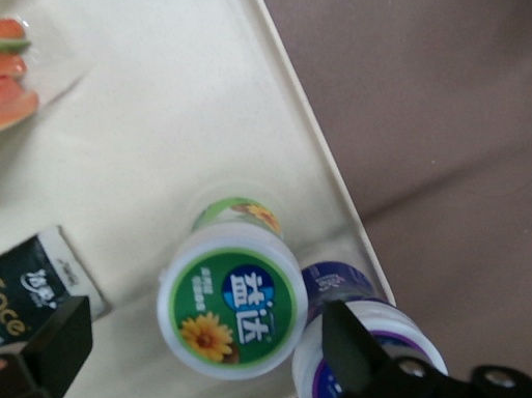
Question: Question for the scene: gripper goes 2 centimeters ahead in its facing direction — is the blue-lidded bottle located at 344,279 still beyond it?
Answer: yes

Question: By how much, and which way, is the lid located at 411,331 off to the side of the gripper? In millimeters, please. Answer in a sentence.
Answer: The left/right displacement of the lid located at 411,331 relative to the tool tip is 74 millimeters right.

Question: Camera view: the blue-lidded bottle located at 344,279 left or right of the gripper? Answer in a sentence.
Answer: With respect to the fingers, the blue-lidded bottle located at 344,279 is located on the right.

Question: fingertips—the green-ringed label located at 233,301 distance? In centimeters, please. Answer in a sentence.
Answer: From the end effector fingertips to the green-ringed label located at 233,301 it is 1.3 centimeters.

